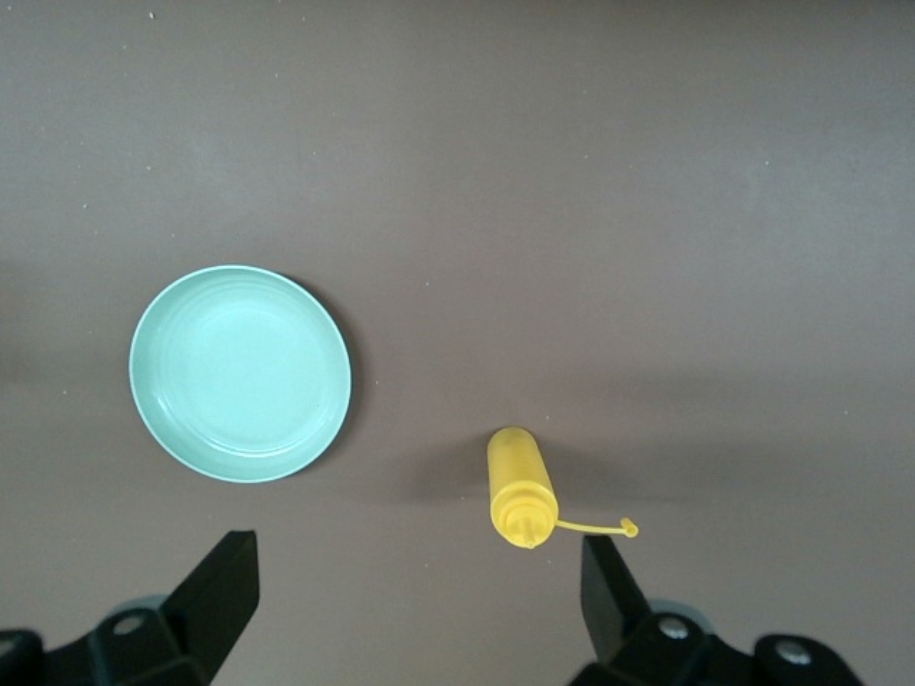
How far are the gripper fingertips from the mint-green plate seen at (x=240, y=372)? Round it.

About 39 cm.

